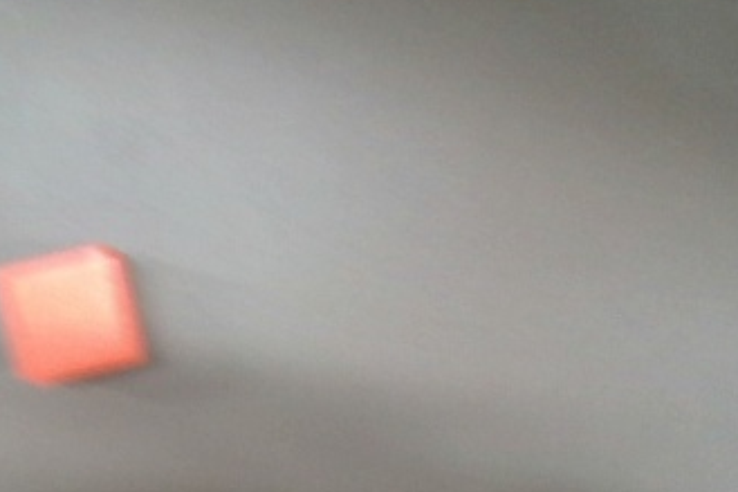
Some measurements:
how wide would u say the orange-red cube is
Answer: around 5.6 cm
